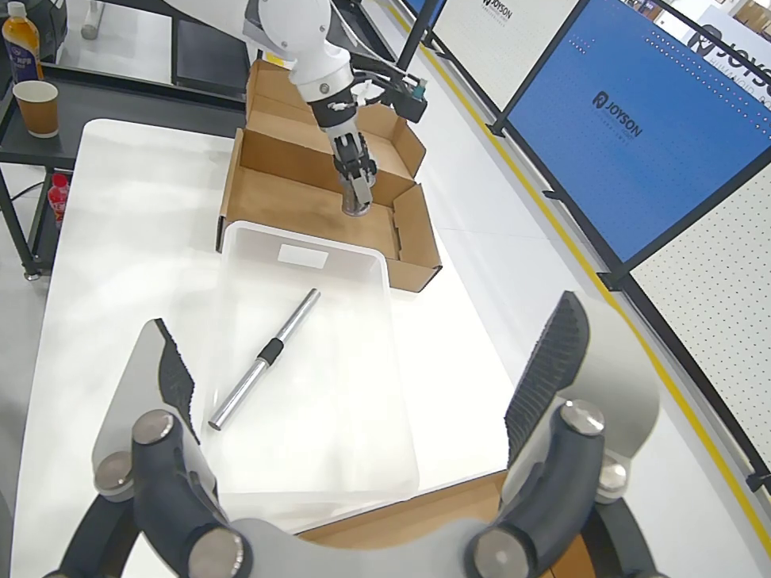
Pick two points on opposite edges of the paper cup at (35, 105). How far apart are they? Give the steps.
True size ≈ 10.4 cm
Edge pixels: (35, 80), (35, 136)
Size in pixels = 136 − 80 = 56 px
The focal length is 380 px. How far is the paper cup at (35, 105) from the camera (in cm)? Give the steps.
Depth = focal length × true size / size in pixels = 380 × 10.4 / 56 = 70.6 cm
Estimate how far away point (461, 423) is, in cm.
48.7
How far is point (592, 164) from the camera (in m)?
2.01
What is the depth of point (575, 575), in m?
0.39
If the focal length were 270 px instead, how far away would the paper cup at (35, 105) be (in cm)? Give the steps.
Depth = focal length × true size / size in pixels = 270 × 10.4 / 56 = 50.1 cm
